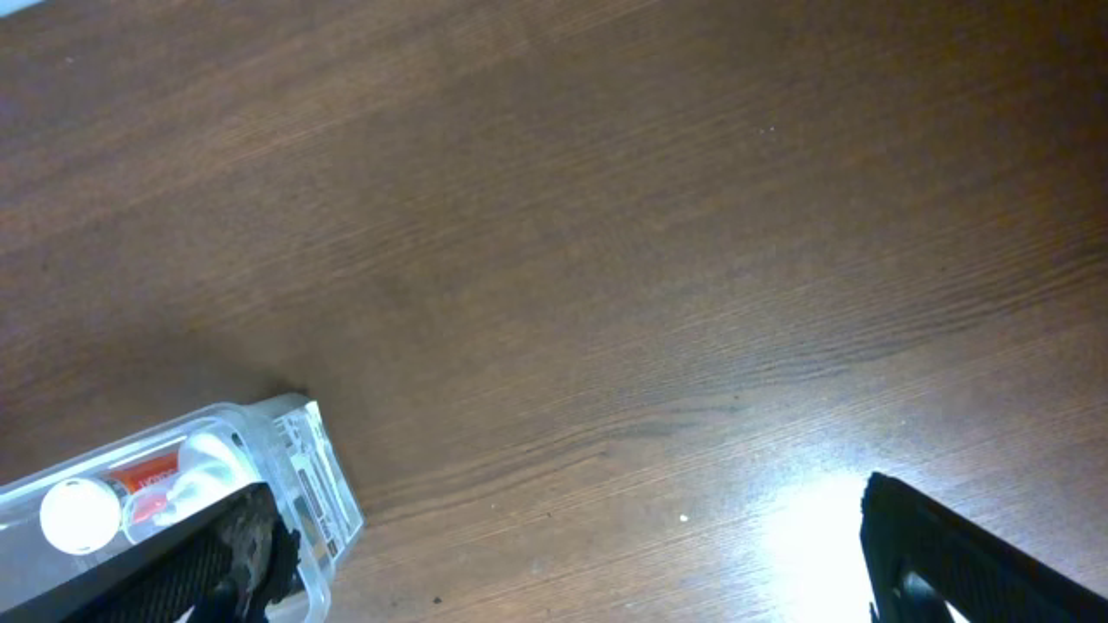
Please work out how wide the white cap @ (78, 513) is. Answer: 3.6 cm
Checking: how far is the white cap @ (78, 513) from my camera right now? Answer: 25.0 cm
